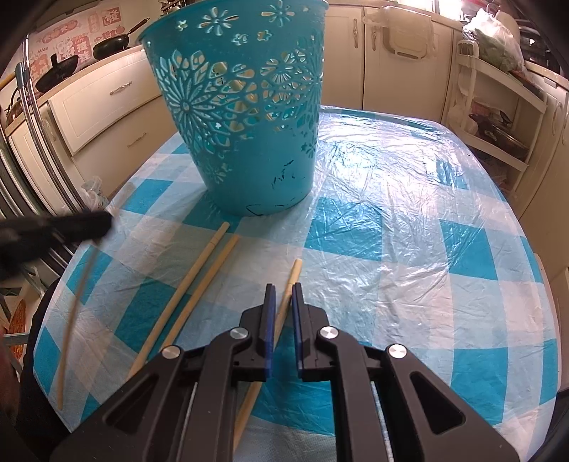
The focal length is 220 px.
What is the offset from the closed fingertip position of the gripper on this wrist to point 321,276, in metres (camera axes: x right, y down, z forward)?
(0.023, -0.012, 0.006)

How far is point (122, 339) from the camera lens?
111 millimetres

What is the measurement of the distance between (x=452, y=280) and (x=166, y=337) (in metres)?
0.196

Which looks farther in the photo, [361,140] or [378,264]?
[361,140]

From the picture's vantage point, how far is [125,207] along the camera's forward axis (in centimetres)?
20.4

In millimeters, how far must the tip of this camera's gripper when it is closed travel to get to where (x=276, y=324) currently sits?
18

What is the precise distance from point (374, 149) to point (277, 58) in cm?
18.2

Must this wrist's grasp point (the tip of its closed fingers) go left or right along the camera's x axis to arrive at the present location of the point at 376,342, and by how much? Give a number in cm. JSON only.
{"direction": "right", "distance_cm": 5.0}

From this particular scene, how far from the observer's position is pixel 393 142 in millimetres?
238

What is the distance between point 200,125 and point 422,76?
0.940 metres

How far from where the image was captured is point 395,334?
10.4 cm

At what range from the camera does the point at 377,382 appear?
63 millimetres

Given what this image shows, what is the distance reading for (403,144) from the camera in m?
0.233

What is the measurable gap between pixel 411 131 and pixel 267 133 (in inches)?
10.28

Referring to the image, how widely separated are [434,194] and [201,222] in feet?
0.717

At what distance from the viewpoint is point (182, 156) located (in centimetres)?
25.7

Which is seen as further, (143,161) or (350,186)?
(143,161)

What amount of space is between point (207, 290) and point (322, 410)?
0.100 metres

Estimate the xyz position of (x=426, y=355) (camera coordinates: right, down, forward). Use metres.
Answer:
(0.081, 0.067, 0.092)

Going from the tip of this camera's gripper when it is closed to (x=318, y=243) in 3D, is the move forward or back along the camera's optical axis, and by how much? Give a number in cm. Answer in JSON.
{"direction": "forward", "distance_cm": 2.3}

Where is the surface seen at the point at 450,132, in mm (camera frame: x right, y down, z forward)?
(285, -182, 260)

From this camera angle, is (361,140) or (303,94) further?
(361,140)

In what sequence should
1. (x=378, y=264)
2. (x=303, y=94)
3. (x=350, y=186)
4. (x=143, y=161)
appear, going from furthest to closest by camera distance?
(x=143, y=161) > (x=350, y=186) > (x=378, y=264) > (x=303, y=94)

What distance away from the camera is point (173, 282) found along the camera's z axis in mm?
141

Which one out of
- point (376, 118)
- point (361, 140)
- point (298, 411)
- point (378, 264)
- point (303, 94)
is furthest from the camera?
point (376, 118)

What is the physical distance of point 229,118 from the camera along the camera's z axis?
106 millimetres

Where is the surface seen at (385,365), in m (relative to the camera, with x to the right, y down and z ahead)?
(0.035, 0.044, 0.061)
